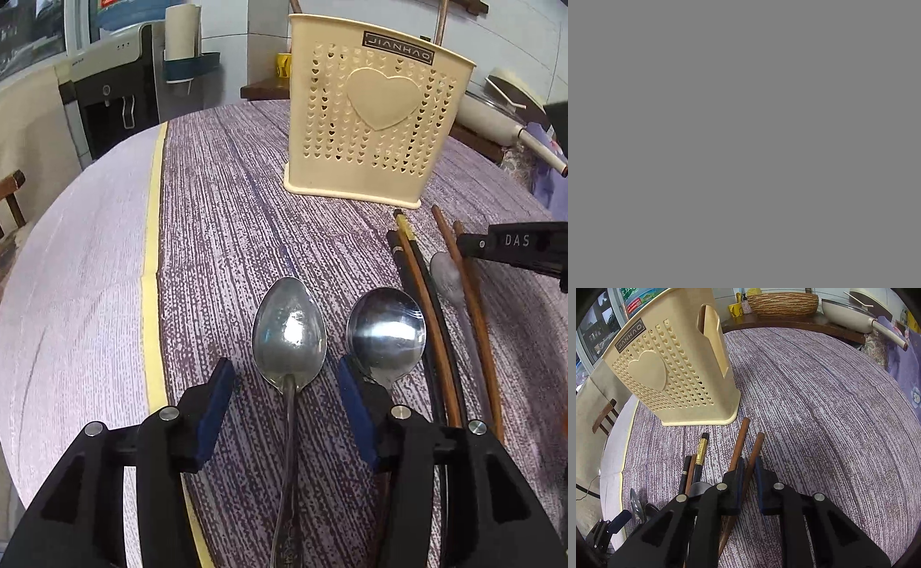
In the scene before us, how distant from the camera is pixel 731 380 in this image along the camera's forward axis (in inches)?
6.05

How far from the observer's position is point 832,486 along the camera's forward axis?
0.10 m

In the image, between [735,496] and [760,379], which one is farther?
[760,379]

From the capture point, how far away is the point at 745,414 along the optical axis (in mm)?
166

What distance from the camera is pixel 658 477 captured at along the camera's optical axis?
0.451ft

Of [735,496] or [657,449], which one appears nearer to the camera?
[735,496]

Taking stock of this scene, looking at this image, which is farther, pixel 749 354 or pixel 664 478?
pixel 749 354

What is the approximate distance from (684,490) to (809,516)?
12.1 centimetres

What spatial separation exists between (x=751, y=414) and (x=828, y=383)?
130 millimetres

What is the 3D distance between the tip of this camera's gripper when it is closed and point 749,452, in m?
0.01

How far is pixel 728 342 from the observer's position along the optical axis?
32.7 cm

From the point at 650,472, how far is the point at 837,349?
44.7 centimetres

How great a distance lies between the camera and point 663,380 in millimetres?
104

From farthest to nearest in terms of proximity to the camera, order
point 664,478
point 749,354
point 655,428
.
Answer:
point 749,354
point 655,428
point 664,478

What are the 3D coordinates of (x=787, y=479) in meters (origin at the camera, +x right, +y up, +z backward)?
(0.036, -0.049, -0.114)

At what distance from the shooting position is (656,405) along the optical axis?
0.478ft

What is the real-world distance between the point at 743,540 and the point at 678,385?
0.16 m

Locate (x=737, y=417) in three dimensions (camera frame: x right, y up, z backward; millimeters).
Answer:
(-14, 12, -165)

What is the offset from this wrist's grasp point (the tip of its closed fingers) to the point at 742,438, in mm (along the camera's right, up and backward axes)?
(-9, 24, -14)

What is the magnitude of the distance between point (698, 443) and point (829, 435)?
0.15m

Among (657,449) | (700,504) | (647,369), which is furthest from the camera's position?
(657,449)

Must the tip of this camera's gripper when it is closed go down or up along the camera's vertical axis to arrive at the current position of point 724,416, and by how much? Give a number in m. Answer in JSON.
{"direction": "up", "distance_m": 0.049}

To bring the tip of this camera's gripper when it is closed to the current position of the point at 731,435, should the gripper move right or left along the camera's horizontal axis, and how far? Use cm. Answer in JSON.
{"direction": "left", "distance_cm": 2.2}

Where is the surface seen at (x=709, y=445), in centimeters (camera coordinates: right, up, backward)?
(-4.6, -2.2, -15.0)

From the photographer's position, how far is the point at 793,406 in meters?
0.16

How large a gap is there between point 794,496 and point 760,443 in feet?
0.24

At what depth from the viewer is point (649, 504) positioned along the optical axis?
11.3cm
